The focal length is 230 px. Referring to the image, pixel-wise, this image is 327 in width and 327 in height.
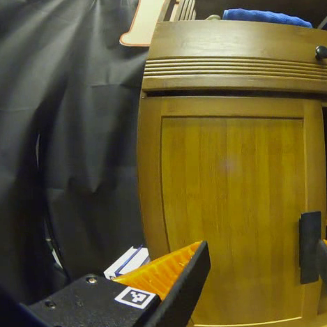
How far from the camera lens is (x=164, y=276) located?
112 mm

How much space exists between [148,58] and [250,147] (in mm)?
214

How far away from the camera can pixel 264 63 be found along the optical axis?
0.27 meters

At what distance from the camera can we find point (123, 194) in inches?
29.02

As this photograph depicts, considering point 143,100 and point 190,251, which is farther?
point 143,100

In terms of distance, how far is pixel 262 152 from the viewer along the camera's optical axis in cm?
27.4

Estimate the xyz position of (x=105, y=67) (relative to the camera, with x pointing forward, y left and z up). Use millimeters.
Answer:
(710, 237, 356)

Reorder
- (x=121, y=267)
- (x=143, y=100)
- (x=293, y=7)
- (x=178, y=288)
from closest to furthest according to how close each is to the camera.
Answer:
(x=178, y=288) < (x=143, y=100) < (x=121, y=267) < (x=293, y=7)

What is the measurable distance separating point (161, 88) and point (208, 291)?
34.8 cm

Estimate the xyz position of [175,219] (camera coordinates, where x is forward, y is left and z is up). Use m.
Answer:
(0.300, -0.012, -0.086)

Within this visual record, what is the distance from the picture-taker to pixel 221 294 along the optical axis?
294 mm

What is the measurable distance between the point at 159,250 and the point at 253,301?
0.18m

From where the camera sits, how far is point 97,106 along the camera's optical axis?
0.71m

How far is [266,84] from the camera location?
10.29 inches

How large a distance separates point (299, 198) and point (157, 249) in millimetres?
220

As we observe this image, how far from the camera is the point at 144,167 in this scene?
0.30 metres

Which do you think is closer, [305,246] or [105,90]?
[305,246]
